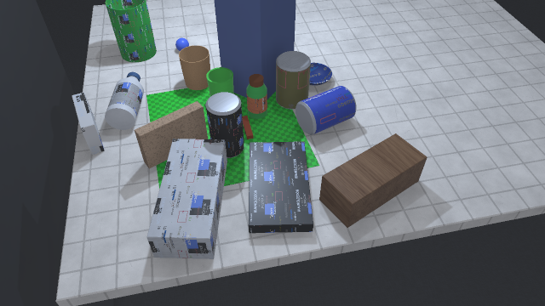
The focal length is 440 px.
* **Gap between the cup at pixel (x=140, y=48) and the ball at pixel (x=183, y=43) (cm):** 5.2 centimeters
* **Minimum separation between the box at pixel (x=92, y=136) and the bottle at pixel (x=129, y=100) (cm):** 2.1 centimeters
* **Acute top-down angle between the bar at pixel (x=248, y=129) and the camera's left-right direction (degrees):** 76 degrees
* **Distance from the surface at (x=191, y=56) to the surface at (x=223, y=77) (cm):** 10.4 centimeters
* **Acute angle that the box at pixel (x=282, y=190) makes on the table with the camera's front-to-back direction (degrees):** 1 degree
